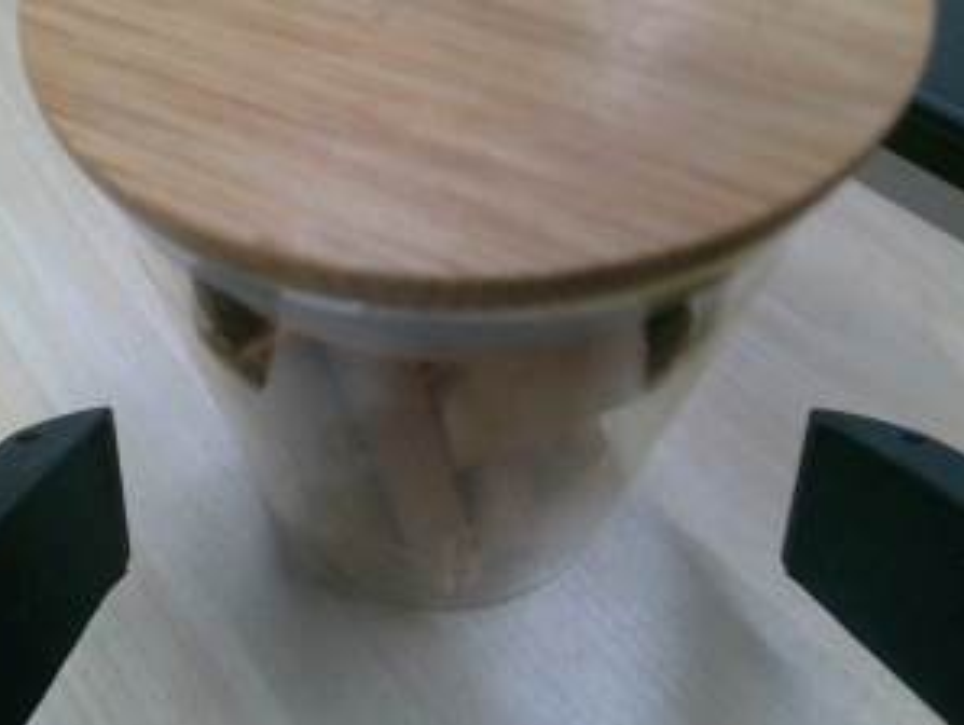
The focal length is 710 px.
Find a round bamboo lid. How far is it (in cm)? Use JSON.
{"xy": [399, 153], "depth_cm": 4.3}
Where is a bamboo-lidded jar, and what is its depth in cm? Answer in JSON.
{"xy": [470, 192], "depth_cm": 4.1}
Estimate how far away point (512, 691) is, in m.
0.10
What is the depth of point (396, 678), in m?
0.11
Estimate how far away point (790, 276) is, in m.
0.14
